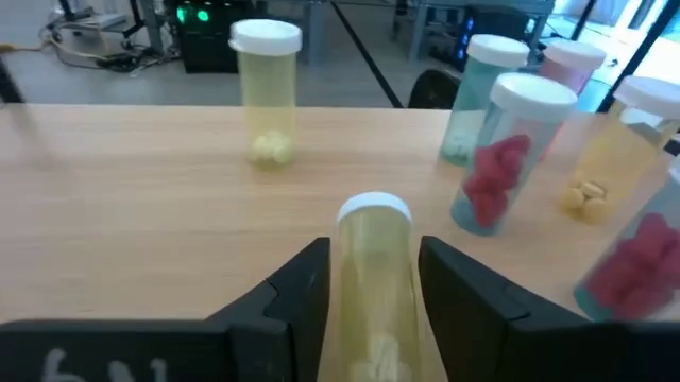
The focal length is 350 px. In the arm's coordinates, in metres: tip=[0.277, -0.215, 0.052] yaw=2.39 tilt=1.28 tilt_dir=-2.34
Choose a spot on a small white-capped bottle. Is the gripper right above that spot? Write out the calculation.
Small white-capped bottle: pixel (374, 278)
Where the gripper would land: (376, 250)
Gap right in the picture ~ -0.002 m
Gap up in the picture ~ -0.014 m
Picture right, in the arm's axes = (cos(yaw), sin(yaw)) = (cos(2.39), sin(2.39)) = (-0.731, 0.683)
Picture up, in the arm's axes = (-sin(yaw), cos(yaw)) = (-0.683, -0.731)
Move = gap right * picture right + gap up * picture up = -0.002 * (-0.731, 0.683) + (-0.014) * (-0.683, -0.731) = (0.011, 0.009) m
Target = tip + move = (0.277, -0.215) + (0.011, 0.009) = (0.288, -0.206) m
Length of the move = sqrt(0.011**2 + 0.009**2) = 0.014 m
Lined up (within 0.02 m)? 0.014 < 0.02, so yes
